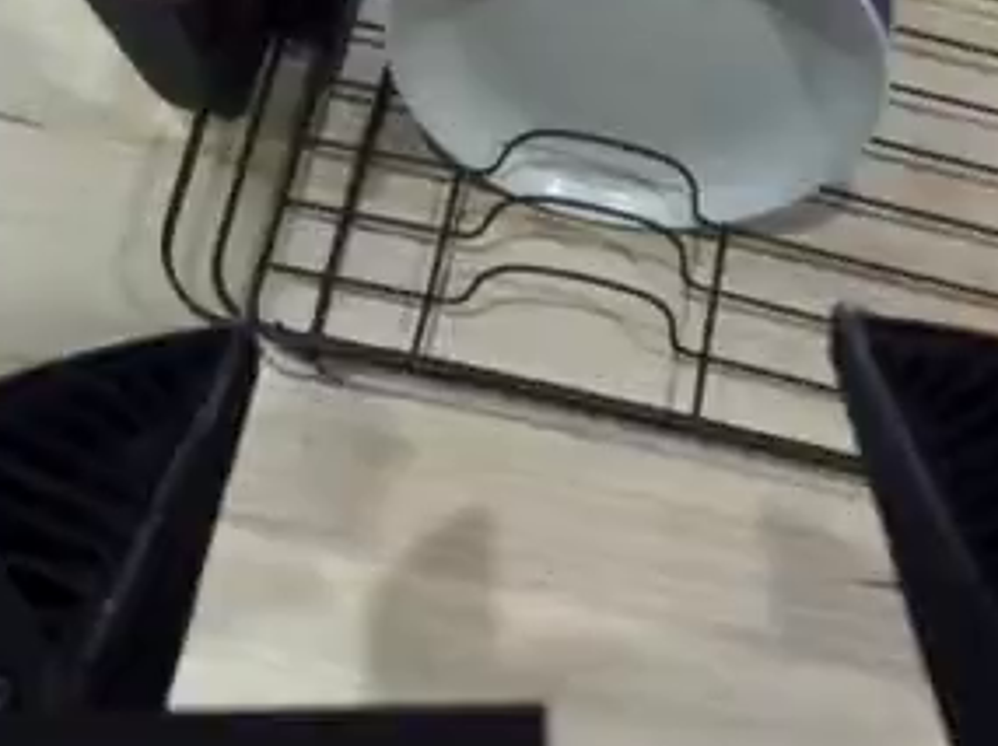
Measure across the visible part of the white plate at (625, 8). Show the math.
Real size ≈ 17.1 cm
Edges: (392, 6), (879, 87)
Apparent size = √((879 - 392)² + (87 - 6)²) = 494 px
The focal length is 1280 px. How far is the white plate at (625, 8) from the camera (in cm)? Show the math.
Distance from the camera = focal length × real size / apparent size = 1280 × 17.1 / 494 = 44.3 cm
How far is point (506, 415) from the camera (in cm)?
49.8
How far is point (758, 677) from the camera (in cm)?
47.6
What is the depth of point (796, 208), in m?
0.54
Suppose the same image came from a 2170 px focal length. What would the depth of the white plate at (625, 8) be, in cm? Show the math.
Distance from the camera = focal length × real size / apparent size = 2170 × 17.1 / 494 = 75.1 cm
